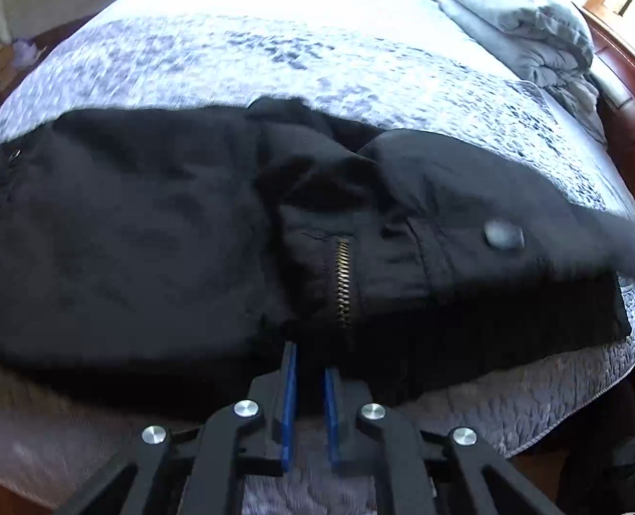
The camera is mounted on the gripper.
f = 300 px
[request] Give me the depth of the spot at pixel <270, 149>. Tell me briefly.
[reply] The spot at pixel <270, 149> has a depth from the camera of 18.4 cm.
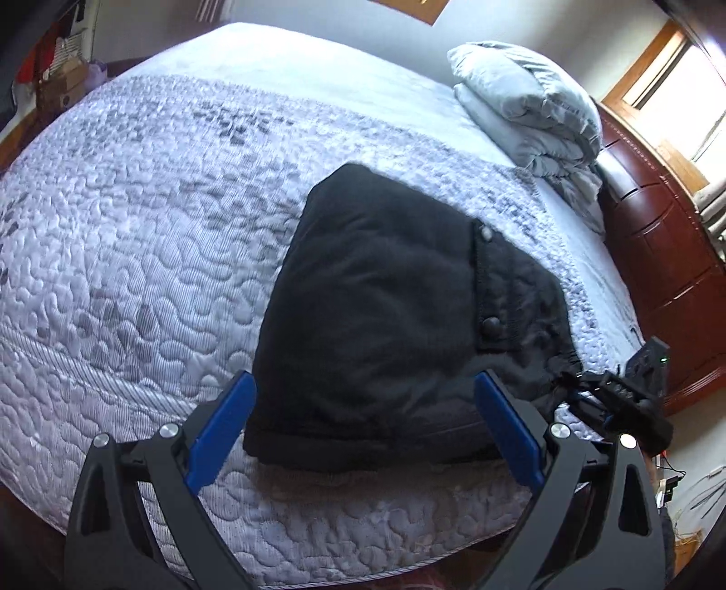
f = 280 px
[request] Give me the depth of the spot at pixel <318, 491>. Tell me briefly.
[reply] The spot at pixel <318, 491> has a depth from the camera of 17.9 cm.
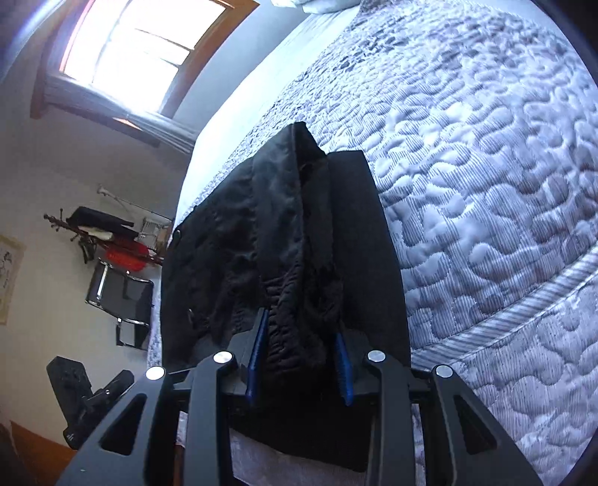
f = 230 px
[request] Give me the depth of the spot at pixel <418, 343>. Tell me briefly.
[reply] The spot at pixel <418, 343> has a depth from the camera of 13.1 cm.
